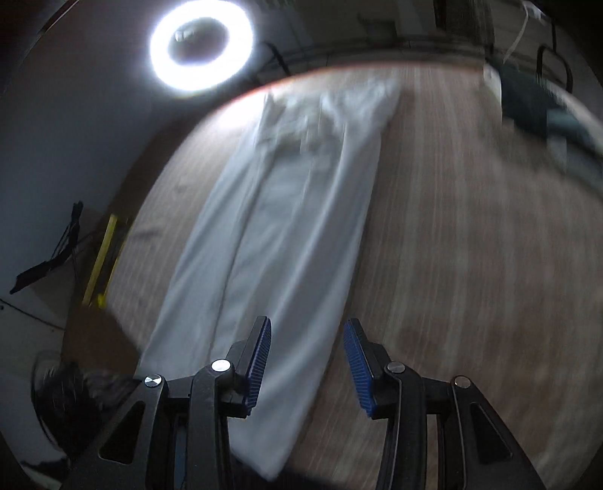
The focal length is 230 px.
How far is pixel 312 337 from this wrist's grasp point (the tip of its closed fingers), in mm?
60

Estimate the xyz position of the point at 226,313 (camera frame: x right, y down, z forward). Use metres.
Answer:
(-0.080, 0.054, 0.227)

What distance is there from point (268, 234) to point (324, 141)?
149 millimetres

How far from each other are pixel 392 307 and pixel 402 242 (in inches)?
2.21

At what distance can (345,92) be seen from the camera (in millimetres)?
324

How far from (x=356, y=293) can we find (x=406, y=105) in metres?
0.284

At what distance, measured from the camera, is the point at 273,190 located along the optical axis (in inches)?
10.81

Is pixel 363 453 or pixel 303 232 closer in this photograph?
pixel 363 453

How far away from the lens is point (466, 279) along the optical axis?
15.1 cm

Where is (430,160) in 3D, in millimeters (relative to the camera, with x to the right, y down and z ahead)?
(136, -109, 206)

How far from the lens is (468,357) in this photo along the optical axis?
0.128 metres

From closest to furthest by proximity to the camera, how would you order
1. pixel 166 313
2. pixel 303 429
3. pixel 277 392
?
pixel 303 429 < pixel 277 392 < pixel 166 313

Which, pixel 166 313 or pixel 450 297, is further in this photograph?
pixel 166 313

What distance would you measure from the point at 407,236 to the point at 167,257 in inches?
13.15

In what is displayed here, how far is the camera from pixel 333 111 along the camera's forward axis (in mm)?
305

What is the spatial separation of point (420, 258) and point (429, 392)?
0.128 meters

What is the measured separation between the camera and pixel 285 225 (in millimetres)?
244

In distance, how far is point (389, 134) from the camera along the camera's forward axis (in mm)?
241

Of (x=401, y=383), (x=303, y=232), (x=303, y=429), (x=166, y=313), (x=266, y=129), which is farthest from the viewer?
(x=266, y=129)

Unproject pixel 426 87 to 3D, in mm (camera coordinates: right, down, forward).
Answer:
(204, -290, 262)

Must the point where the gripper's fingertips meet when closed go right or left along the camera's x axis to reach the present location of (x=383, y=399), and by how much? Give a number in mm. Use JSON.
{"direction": "right", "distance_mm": 27}

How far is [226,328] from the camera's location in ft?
0.719

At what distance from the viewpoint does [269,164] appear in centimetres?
29.3

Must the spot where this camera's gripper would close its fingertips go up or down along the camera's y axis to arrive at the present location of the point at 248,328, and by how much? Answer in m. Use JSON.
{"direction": "down", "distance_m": 0.026}

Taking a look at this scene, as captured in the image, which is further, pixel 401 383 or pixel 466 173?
pixel 466 173

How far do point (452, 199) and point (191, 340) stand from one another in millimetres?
310

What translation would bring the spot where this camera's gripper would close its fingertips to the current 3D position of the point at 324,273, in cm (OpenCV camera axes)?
(1.7, -2.7, 7.2)
